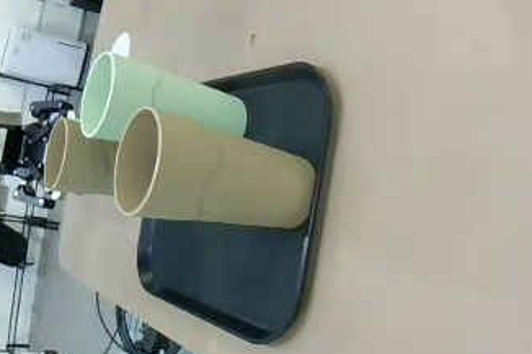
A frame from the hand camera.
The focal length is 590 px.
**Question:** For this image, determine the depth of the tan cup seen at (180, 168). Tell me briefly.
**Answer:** Maybe 42.5 cm.

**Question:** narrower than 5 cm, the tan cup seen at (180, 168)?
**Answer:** No

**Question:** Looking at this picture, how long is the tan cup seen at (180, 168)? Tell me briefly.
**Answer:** Approximately 16.7 cm.

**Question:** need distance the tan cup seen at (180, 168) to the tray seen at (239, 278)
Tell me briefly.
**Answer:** My estimate is 19.9 cm.

